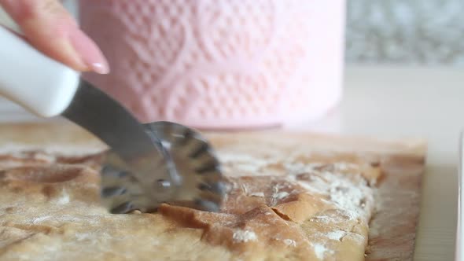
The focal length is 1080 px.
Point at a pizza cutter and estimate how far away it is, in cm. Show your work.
Location: (185, 163)
Edge pixels: (101, 189), (218, 163)
Apparent size = sqrt((218 - 101)**2 + (189 - 163)**2) = 120 px
Actual size ~ 3.8 cm
Depth = focal length * actual size / apparent size = 1080 * 3.8 / 120 = 34.2 cm
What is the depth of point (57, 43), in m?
0.32
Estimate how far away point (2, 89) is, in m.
0.33
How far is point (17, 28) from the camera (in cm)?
32.5
